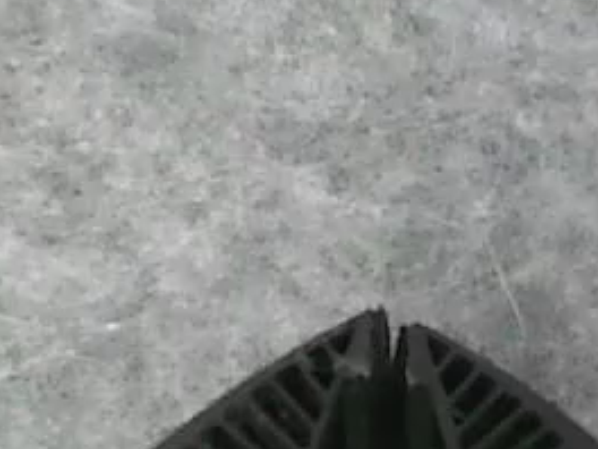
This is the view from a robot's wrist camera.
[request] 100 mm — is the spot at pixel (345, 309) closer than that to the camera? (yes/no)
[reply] No.
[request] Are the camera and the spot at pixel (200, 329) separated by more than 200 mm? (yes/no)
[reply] No.
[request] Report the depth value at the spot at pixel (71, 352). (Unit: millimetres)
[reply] 140 mm.
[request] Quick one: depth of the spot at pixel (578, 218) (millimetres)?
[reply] 137 mm.
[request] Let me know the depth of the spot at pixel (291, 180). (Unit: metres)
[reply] 0.14 m.
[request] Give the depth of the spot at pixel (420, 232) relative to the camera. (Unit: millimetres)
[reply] 138 mm.
